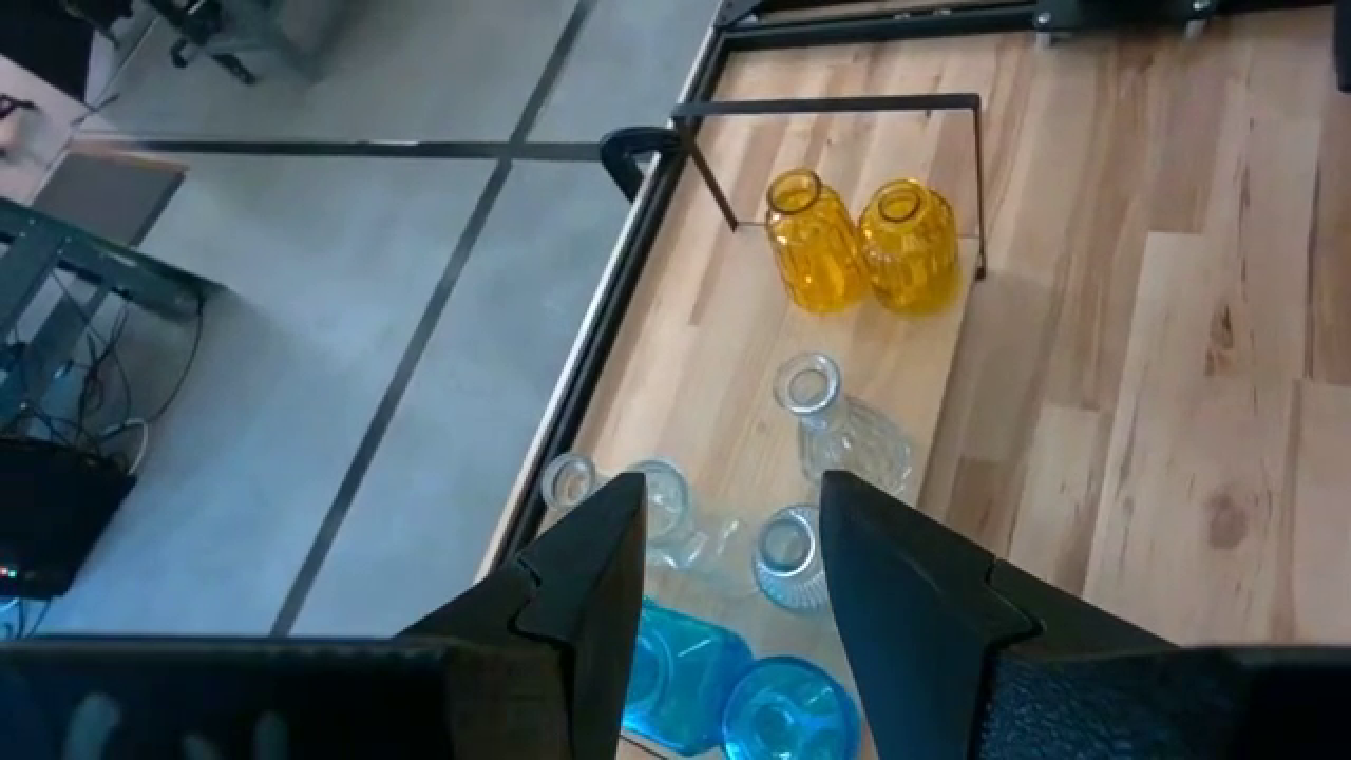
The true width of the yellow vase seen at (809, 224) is 2.1 inches.
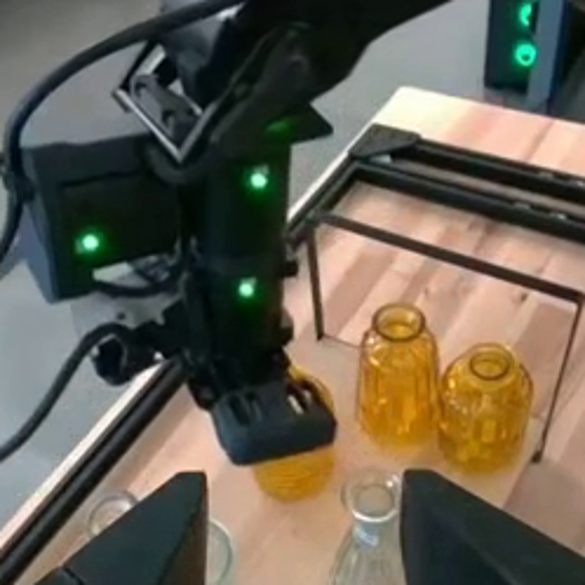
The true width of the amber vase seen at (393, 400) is 2.0 inches.
